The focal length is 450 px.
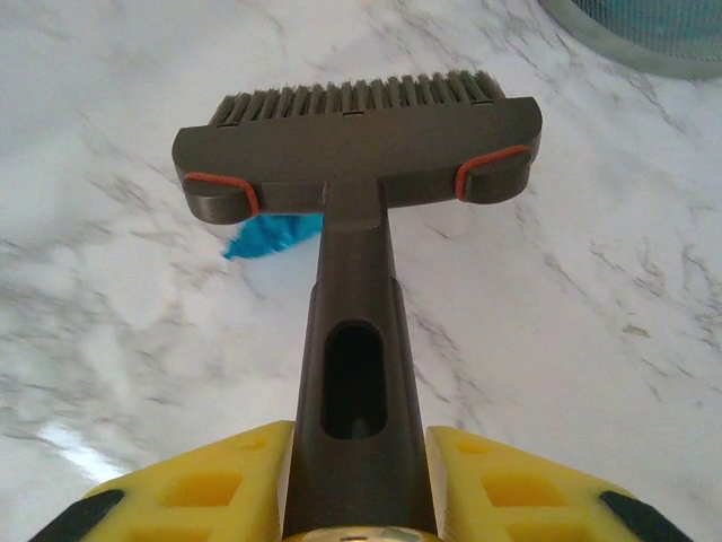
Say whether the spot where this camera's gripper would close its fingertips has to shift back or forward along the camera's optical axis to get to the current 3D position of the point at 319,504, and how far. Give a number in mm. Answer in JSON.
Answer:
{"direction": "back", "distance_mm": 24}

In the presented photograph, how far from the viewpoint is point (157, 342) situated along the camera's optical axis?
230 millimetres

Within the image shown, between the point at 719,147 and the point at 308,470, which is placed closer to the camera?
the point at 308,470

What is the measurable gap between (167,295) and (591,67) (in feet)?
0.964

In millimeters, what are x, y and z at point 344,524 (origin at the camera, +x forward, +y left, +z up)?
(67, 2, -38)

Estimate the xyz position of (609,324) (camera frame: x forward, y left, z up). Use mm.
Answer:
(243, -137, -27)

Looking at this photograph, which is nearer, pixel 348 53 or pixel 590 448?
pixel 590 448

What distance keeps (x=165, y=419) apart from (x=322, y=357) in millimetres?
168

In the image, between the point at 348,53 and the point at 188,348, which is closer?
the point at 188,348

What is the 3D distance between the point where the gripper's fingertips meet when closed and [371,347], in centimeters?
2.1

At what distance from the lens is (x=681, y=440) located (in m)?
0.230

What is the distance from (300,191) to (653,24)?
24.6 cm

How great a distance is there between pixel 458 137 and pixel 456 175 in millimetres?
18

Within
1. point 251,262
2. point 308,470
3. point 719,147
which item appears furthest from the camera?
point 719,147

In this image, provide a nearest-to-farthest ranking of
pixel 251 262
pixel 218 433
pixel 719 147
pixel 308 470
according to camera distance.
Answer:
pixel 308 470 < pixel 218 433 < pixel 251 262 < pixel 719 147

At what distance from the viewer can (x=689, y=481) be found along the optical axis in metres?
0.225

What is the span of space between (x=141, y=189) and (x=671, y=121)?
0.324 metres

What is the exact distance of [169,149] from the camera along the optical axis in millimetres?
256

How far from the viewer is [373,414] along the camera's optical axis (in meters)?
0.085

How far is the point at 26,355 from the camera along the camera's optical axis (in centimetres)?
22.5

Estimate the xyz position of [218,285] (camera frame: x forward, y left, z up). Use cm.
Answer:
(23.8, 7.7, -0.6)

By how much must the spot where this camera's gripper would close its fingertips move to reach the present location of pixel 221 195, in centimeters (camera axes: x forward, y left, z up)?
(5.7, 4.8, 6.3)

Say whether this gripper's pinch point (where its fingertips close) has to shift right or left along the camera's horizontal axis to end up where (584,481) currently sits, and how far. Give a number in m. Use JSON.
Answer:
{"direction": "right", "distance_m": 0.034}

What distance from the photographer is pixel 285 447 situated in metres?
0.079

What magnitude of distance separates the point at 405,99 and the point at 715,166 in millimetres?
215

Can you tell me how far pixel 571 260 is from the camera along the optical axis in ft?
0.823

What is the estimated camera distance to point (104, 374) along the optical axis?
0.224 metres
